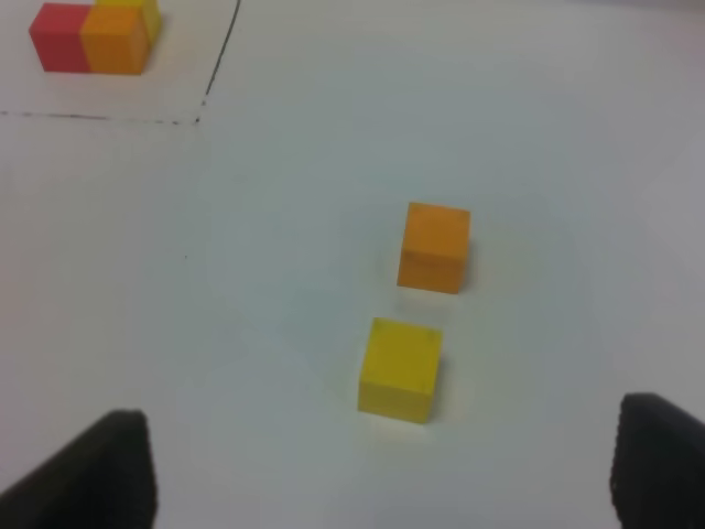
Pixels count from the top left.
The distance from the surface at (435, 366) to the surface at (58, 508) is 291 mm.
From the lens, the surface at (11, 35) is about 629 mm away.
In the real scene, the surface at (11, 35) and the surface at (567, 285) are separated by 544 mm, point to point.
